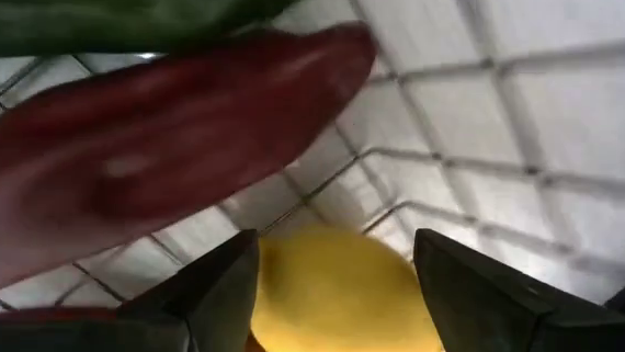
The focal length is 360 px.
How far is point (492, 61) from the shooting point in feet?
0.457

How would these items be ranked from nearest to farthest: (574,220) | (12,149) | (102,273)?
(12,149)
(102,273)
(574,220)

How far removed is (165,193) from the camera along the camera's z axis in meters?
0.107

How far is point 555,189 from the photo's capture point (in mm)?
166

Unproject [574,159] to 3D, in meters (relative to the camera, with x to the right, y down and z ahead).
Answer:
(0.118, -0.007, 0.162)

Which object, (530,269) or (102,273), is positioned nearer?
(102,273)

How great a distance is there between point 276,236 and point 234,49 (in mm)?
75

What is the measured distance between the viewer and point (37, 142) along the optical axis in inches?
3.58

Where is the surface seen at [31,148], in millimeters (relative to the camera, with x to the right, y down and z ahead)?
(-73, -7, 90)

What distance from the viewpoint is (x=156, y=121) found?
0.100 m

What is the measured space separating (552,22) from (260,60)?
0.114 meters

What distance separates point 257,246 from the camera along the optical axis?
0.098m

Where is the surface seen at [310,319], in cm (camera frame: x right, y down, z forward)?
(-0.1, 4.4, 10.8)

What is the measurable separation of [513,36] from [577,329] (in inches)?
4.76

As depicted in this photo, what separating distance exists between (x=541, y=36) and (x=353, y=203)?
0.319 feet

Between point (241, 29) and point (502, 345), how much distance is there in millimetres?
114

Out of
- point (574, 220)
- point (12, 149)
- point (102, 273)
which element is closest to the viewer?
point (12, 149)

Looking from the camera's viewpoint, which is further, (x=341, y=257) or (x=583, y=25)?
(x=583, y=25)

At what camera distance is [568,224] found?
175 mm

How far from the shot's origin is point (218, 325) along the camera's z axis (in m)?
0.069

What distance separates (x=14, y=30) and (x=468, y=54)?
0.152m

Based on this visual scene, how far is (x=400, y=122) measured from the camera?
0.140 meters

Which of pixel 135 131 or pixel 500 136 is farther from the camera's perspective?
pixel 500 136
